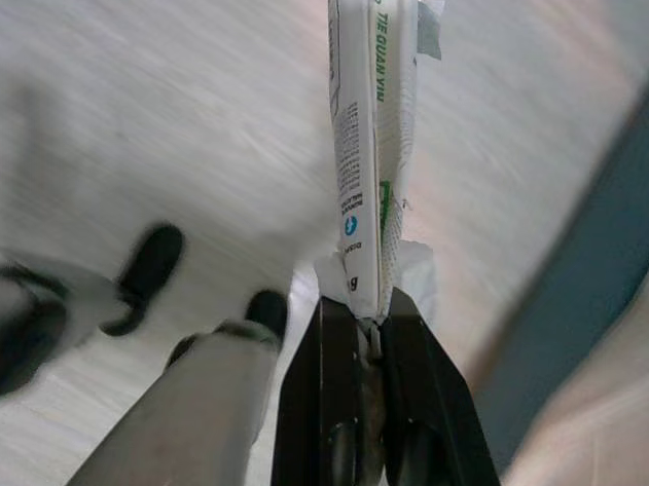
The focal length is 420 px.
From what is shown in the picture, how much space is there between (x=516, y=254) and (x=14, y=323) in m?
0.692

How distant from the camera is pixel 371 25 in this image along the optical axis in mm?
106

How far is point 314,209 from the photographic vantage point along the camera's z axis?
0.669 m

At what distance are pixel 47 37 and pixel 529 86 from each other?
776 mm

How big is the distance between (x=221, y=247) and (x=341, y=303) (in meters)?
0.597

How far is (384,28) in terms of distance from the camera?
107 millimetres

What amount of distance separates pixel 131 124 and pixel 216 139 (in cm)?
12.8

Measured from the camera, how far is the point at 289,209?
26.17 inches

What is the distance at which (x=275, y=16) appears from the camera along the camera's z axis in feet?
2.139

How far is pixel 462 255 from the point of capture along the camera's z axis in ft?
2.311

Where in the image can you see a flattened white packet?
[370,151]

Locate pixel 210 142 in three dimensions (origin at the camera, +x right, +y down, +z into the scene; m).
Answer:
(-0.177, -0.156, 0.647)

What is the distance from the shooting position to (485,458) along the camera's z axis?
0.063 m

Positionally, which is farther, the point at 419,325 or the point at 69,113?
the point at 69,113

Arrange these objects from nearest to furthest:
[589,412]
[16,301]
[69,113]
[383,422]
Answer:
[383,422]
[16,301]
[589,412]
[69,113]

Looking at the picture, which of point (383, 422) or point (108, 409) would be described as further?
point (108, 409)

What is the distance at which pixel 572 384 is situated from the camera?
1.720 ft

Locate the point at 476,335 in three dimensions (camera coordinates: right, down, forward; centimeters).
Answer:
(25.8, 15.7, 71.0)
